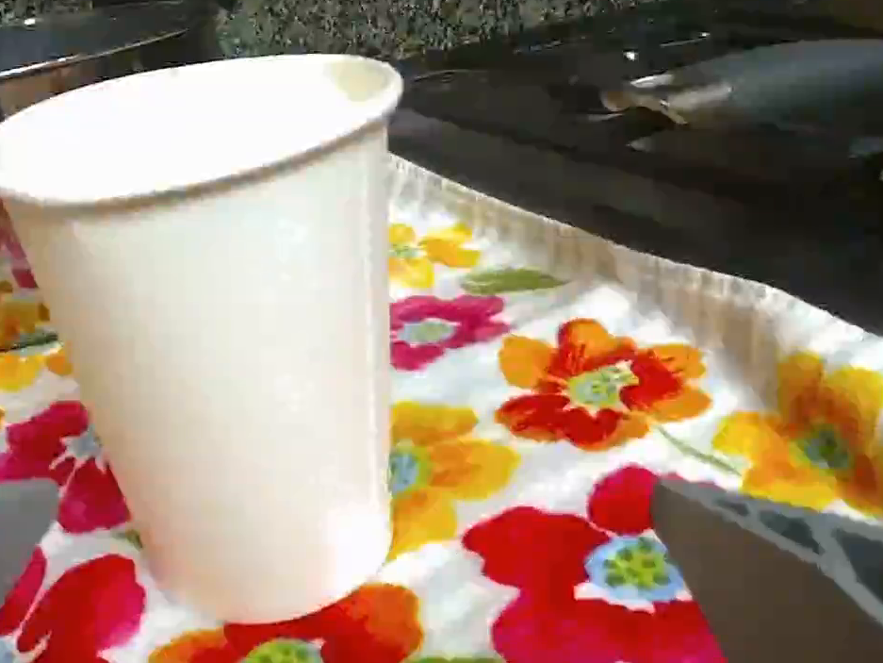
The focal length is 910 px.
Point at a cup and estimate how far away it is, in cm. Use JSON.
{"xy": [196, 213], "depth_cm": 14.7}
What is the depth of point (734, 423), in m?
0.237
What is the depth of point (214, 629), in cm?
19.4
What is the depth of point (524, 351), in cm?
29.0
